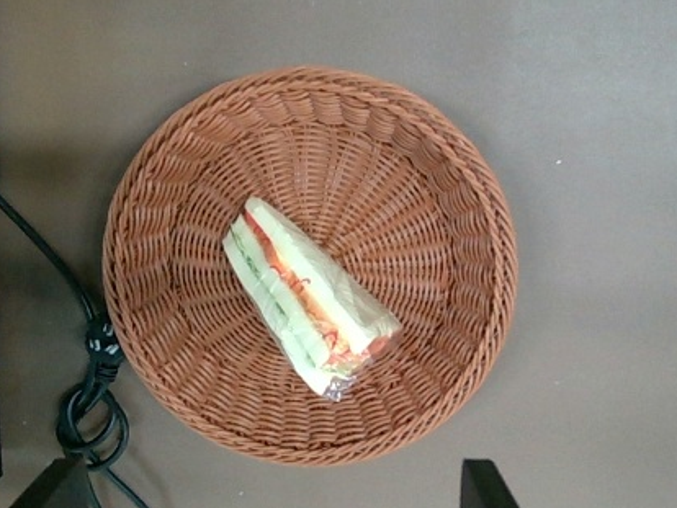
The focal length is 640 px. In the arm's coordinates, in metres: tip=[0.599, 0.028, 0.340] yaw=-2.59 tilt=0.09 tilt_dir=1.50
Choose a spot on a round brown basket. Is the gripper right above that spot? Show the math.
Round brown basket: at (443, 177)
Where the gripper would land: (331, 232)
Gap right in the picture: about 0.081 m
Gap up in the picture: about 0.042 m
Picture right, in the arm's axes = (cos(yaw), sin(yaw)) = (cos(-2.59), sin(-2.59)) = (-0.852, -0.524)
Picture up, in the arm's axes = (-sin(yaw), cos(yaw)) = (0.524, -0.852)
Move = gap right * picture right + gap up * picture up = 0.081 * (-0.852, -0.524) + 0.042 * (0.524, -0.852) = (-0.047, -0.078) m
Goal = tip + move = (0.599, 0.028) + (-0.047, -0.078) = (0.552, -0.050) m
Distance to move = sqrt((-0.047)^2 + (-0.078)^2) = 0.091 m
Lined up (within 0.02 m)? 0.091 >= 0.02, so no
